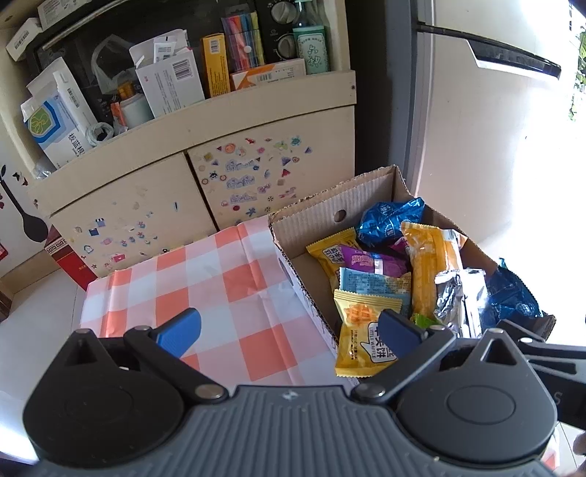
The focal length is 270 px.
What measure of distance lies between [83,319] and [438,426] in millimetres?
505

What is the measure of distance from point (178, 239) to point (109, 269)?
0.156m

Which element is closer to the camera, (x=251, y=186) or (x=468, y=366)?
(x=468, y=366)

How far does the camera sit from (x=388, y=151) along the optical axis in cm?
48.1

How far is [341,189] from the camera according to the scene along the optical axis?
1.081ft

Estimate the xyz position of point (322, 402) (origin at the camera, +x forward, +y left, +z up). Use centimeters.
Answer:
(5.5, -0.8, -3.6)

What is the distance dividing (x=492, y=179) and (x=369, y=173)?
0.377m

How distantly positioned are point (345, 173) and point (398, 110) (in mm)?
150

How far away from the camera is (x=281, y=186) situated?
447mm

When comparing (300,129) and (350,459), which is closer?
(350,459)

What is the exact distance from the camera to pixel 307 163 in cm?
43.2

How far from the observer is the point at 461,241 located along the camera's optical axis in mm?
264

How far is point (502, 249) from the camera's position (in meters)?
0.667

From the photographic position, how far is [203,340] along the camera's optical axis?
311 millimetres

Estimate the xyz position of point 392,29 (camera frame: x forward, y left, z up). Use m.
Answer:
(0.303, -0.160, 0.338)

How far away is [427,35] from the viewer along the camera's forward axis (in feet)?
0.777

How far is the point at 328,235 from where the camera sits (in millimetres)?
363

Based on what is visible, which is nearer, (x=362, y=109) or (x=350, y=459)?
(x=350, y=459)

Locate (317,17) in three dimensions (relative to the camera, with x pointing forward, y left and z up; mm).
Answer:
(303, -41, 345)

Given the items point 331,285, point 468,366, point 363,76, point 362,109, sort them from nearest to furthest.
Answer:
point 468,366 → point 331,285 → point 363,76 → point 362,109

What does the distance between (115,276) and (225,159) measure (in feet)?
0.935

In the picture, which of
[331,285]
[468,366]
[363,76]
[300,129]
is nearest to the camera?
[468,366]

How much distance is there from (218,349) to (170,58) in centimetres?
35.6
